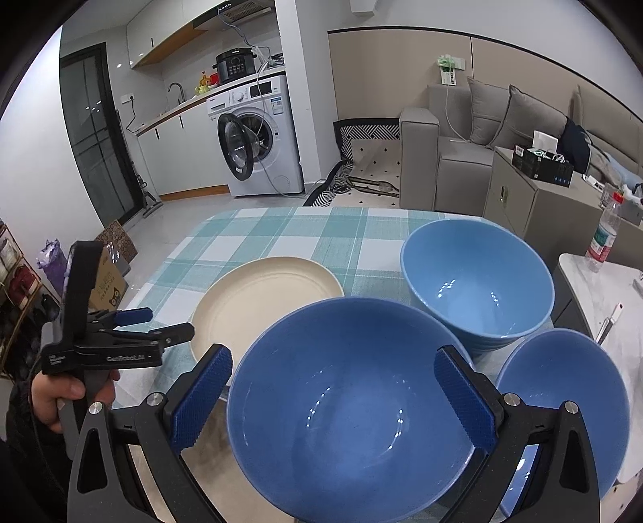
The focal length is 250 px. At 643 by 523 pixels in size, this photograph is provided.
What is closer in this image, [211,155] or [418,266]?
[418,266]

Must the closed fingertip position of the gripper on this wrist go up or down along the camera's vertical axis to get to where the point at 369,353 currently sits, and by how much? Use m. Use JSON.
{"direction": "down", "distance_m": 0.028}

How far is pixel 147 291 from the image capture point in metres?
0.376

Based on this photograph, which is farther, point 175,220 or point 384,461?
point 175,220

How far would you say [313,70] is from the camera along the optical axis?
110.7 cm

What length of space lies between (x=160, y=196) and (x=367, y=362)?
9.433 feet

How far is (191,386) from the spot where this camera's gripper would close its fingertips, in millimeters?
78

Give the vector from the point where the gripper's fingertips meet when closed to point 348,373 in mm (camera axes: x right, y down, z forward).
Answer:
(13, 48, 82)

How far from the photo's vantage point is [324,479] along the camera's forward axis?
14.3 cm

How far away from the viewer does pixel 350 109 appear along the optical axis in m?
1.571

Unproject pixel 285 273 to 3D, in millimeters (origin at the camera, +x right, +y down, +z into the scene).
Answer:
(-66, -7, 343)

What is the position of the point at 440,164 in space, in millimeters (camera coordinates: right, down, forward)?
(514, -547, 1013)

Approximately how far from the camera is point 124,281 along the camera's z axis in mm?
1114

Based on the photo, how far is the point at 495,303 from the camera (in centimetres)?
24.9

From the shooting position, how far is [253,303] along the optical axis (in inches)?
12.69

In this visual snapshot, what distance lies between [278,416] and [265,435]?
0.076ft

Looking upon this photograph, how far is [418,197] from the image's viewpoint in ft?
3.904

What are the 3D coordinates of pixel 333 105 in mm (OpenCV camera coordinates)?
(3, -1294, 1509)

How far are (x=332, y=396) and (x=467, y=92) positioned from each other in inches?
71.53

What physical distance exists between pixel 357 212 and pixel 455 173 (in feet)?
2.781

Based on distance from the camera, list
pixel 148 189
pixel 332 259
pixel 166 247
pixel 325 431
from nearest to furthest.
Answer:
pixel 325 431 < pixel 332 259 < pixel 166 247 < pixel 148 189

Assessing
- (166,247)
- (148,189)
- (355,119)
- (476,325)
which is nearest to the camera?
(476,325)

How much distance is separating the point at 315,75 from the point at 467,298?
5.184ft

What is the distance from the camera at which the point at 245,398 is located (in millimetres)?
153

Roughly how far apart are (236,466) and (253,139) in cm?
155.9

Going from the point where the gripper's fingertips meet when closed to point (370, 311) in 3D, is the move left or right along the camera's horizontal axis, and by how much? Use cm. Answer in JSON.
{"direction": "right", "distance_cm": 2.9}

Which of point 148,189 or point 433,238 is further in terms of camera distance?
point 148,189
